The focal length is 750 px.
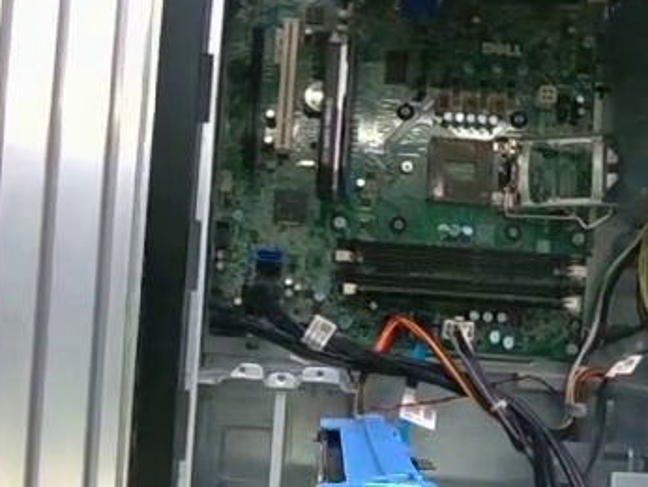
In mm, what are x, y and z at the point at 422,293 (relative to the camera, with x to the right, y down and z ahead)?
(62, 32, 470)

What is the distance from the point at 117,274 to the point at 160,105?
0.653ft

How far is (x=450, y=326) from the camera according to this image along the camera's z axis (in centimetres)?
45.9

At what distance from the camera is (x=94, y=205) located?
0.512 m

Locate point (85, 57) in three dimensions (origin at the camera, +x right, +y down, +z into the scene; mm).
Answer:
(-164, -127, 526)

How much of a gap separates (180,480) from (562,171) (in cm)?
31.8

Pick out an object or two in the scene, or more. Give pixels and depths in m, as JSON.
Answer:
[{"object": "case wall", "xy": [175, 324], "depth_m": 0.325}]

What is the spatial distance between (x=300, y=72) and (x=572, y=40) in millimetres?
181

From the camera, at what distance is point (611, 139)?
1.557 ft

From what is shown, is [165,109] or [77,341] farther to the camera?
[77,341]

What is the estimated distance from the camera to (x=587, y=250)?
489mm

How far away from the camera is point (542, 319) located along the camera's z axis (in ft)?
1.577

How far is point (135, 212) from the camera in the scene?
511 mm

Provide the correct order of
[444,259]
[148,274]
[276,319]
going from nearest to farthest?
1. [148,274]
2. [276,319]
3. [444,259]

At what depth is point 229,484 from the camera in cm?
48.1

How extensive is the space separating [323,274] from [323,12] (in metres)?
0.173

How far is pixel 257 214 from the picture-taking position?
0.489m

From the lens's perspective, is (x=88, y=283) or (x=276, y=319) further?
(x=88, y=283)
